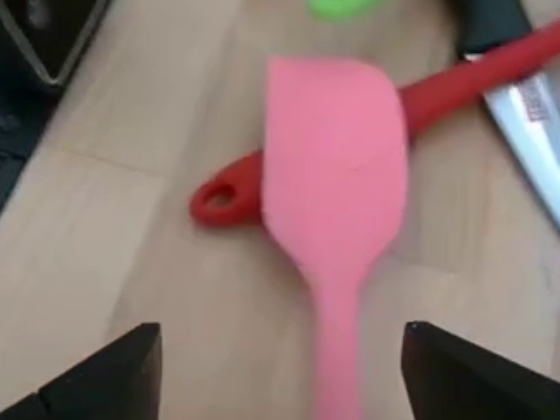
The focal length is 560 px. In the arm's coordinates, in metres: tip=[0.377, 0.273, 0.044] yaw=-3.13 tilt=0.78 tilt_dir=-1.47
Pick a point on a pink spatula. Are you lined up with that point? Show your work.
Pink spatula: at (324, 210)
Spot straight below the gripper: (280, 379)
Gap right in the image ≈ 0.012 m
Gap up in the image ≈ 0.040 m
Image right, in the arm's axes = (cos(yaw), sin(yaw)) = (cos(-3.13), sin(-3.13)) = (-1.000, -0.012)
Image up, in the arm's axes = (-sin(yaw), cos(yaw)) = (0.012, -1.000)
Move = gap right × image right + gap up × image up = 0.012 × (-1.000, -0.012) + 0.040 × (0.012, -1.000) = (-0.012, -0.040) m
New position = tip + move = (0.377, 0.273) + (-0.012, -0.040) = (0.365, 0.233) m
Distance to move = √((-0.012)² + (-0.040)²) = 0.042 m
Lined up (within 0.02 m)? 0.042 ≥ 0.02, so no
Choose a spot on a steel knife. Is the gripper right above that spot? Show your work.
Steel knife: at (543, 126)
Spot straight below the gripper: (280, 379)
Gap right in the image ≈ 0.081 m
Gap up in the image ≈ 0.072 m
Image right, in the arm's axes = (cos(yaw), sin(yaw)) = (cos(-3.13), sin(-3.13)) = (-1.000, -0.012)
Image up, in the arm's axes = (-sin(yaw), cos(yaw)) = (0.012, -1.000)
Move = gap right × image right + gap up × image up = 0.081 × (-1.000, -0.012) + 0.072 × (0.012, -1.000) = (-0.080, -0.073) m
New position = tip + move = (0.377, 0.273) + (-0.080, -0.073) = (0.297, 0.200) m
Distance to move = √((-0.080)² + (-0.073)²) = 0.108 m
Lined up (within 0.02 m)? 0.108 ≥ 0.02, so no
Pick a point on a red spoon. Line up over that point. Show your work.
Red spoon: at (535, 40)
Spot straight below the gripper: (280, 379)
Gap right in the image ≈ 0.080 m
Gap up in the image ≈ 0.096 m
Image right, in the arm's axes = (cos(yaw), sin(yaw)) = (cos(-3.13), sin(-3.13)) = (-1.000, -0.012)
Image up, in the arm's axes = (-sin(yaw), cos(yaw)) = (0.012, -1.000)
Move = gap right × image right + gap up × image up = 0.080 × (-1.000, -0.012) + 0.096 × (0.012, -1.000) = (-0.079, -0.097) m
New position = tip + move = (0.377, 0.273) + (-0.079, -0.097) = (0.298, 0.176) m
Distance to move = √((-0.079)² + (-0.097)²) = 0.125 m
Lined up before the move (within 0.02 m)? 0.125 ≥ 0.02, so no
